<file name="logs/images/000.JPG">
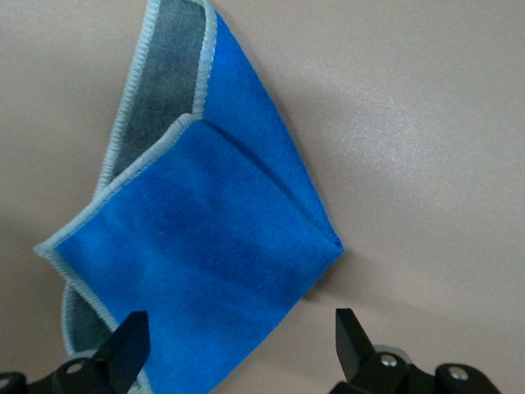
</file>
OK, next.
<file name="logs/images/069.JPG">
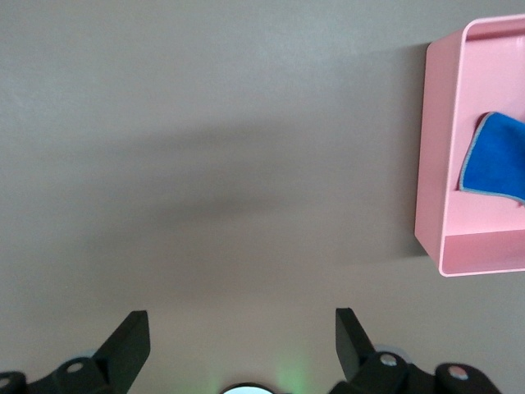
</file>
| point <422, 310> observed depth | 58.2 centimetres. |
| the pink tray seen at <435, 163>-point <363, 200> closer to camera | The pink tray seen at <435, 163>. |
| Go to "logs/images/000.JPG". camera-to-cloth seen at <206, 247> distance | 17.2 centimetres. |
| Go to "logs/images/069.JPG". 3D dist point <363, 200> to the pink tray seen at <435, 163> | 12.1 centimetres. |
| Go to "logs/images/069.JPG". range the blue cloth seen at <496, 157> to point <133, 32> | 55.1 centimetres. |
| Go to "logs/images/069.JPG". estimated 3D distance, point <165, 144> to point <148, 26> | 16.1 centimetres. |
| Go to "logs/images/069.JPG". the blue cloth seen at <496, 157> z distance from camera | 46.7 centimetres. |
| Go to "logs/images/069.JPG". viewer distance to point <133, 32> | 43.0 centimetres. |
